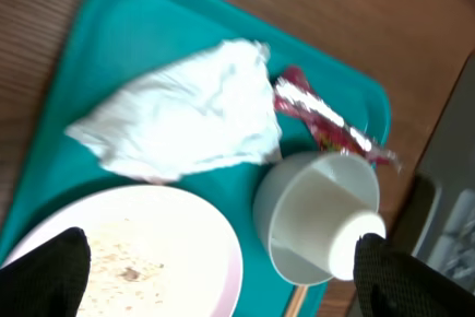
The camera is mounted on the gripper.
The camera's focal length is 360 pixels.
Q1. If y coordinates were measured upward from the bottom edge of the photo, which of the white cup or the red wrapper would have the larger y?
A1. the red wrapper

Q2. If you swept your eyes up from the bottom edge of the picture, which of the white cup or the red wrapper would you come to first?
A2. the white cup

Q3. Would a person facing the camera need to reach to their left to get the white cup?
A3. yes

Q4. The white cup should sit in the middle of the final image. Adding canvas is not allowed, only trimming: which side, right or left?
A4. left

